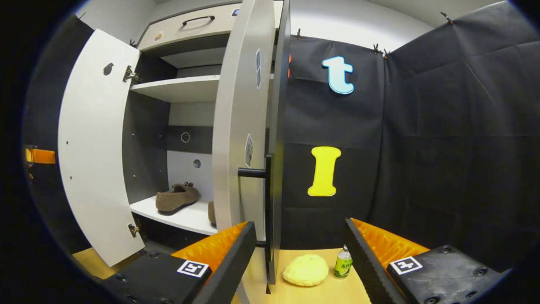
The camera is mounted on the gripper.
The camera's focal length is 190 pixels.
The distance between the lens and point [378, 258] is 7.4 centimetres.
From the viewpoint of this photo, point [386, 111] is 94.7 centimetres away.
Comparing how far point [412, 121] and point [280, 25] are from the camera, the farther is point [412, 121].
